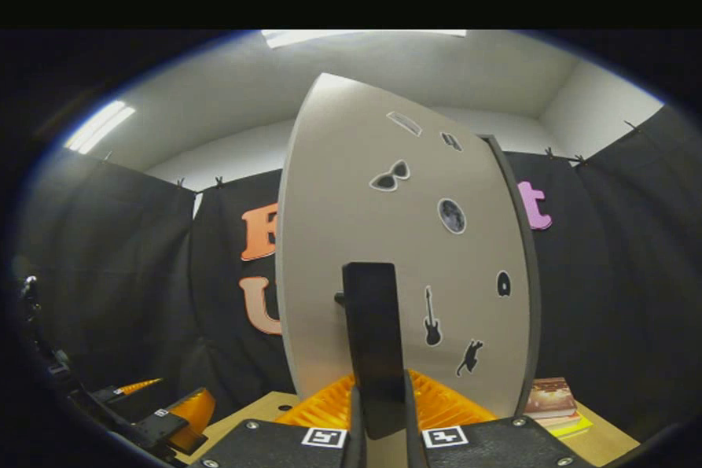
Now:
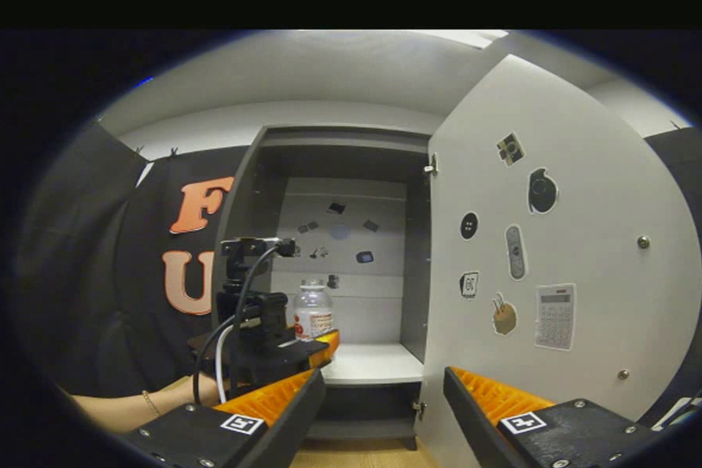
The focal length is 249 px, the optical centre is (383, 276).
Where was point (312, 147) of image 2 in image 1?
hidden
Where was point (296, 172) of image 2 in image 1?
hidden
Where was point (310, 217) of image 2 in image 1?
hidden
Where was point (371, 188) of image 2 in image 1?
hidden
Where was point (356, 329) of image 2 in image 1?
hidden
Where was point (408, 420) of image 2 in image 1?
hidden
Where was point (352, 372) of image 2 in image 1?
hidden
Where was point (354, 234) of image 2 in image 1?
hidden
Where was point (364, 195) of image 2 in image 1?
hidden
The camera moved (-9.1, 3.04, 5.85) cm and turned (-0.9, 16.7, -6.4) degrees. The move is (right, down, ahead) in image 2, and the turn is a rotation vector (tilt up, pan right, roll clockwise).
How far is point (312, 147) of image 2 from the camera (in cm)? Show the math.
Match in image 1: hidden, so can't triangulate
Depth ≈ 49.0 cm
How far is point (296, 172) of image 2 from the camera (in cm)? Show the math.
Match in image 1: hidden, so can't triangulate
Depth ≈ 66.3 cm
